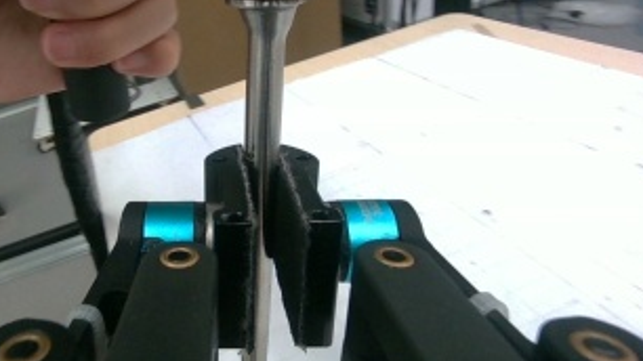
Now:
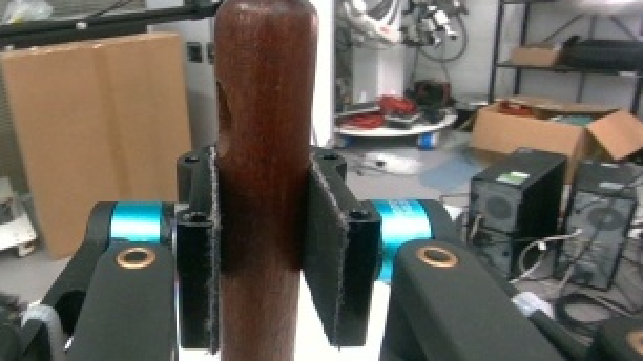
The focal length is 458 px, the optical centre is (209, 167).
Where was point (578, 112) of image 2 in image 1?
out of view
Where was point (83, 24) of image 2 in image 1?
out of view
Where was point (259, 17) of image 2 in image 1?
moved
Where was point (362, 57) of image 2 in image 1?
out of view
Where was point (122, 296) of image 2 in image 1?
on the gripper
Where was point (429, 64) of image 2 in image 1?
out of view
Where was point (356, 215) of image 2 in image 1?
on the gripper
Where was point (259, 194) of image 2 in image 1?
moved
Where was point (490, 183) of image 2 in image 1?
out of view
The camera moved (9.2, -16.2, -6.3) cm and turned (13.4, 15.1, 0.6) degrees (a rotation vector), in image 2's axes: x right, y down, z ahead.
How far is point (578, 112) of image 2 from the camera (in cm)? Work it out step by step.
Match in image 1: out of view, so can't triangulate
Depth by eye ≈ 244.9 cm
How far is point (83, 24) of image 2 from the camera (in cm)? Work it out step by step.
Match in image 1: out of view, so can't triangulate
Depth by eye ≈ 120.9 cm
